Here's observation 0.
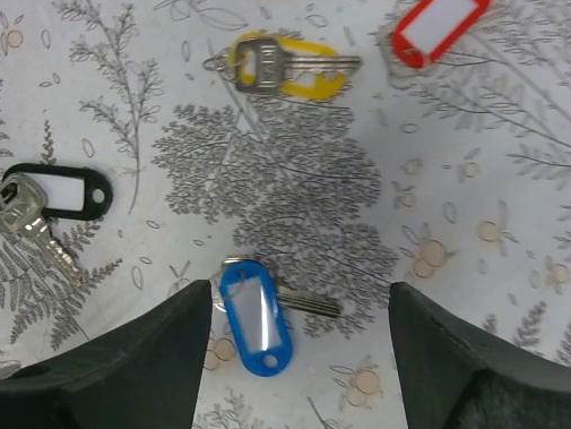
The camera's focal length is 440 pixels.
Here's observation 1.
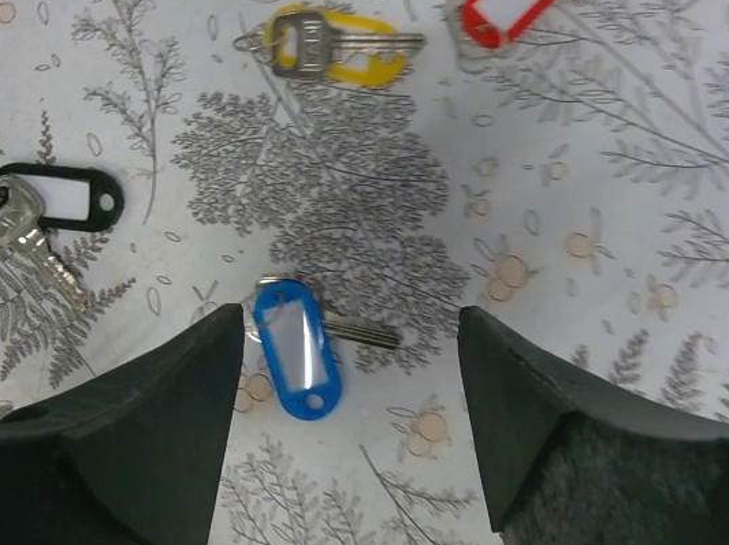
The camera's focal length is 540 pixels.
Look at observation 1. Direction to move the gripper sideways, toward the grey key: left.
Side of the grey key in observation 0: left.
